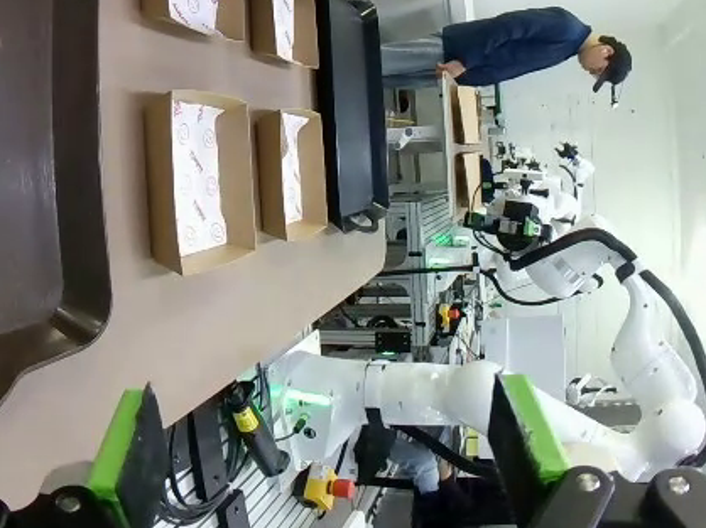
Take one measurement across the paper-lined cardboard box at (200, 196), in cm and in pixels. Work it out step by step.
Actual size ≈ 15.7 cm
Edges: (196, 92), (204, 271)
Size in the image = sqrt((204 - 196)^2 + (271 - 92)^2) = 179 px
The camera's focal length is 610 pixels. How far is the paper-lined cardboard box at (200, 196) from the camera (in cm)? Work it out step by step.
Distance = focal length * actual size / size in the image = 610 * 15.7 / 179 = 53.5 cm
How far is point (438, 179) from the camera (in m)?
2.87
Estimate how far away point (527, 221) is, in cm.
101.2
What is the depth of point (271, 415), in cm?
93.9
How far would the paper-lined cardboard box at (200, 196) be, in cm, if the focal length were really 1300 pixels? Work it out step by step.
Distance = focal length * actual size / size in the image = 1300 * 15.7 / 179 = 114.0 cm
